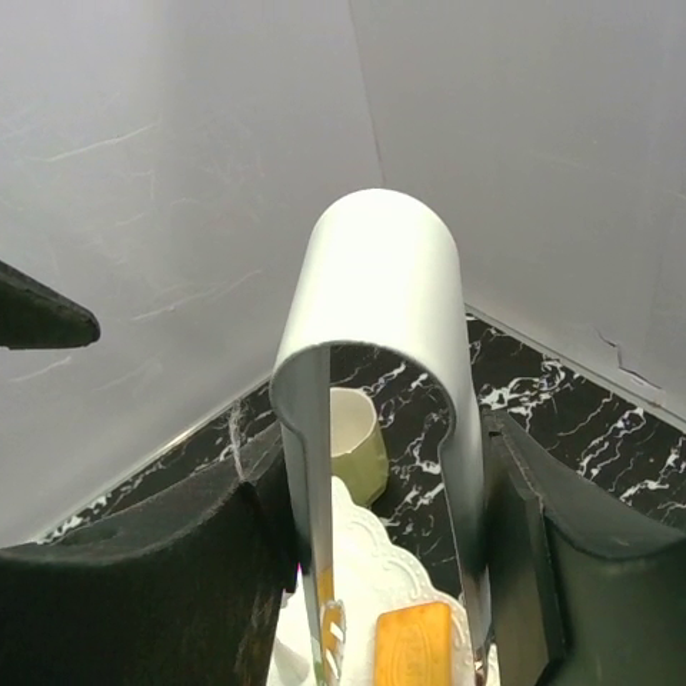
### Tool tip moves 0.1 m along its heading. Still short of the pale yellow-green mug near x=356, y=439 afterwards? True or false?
true

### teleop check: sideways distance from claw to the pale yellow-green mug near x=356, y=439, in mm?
53 left

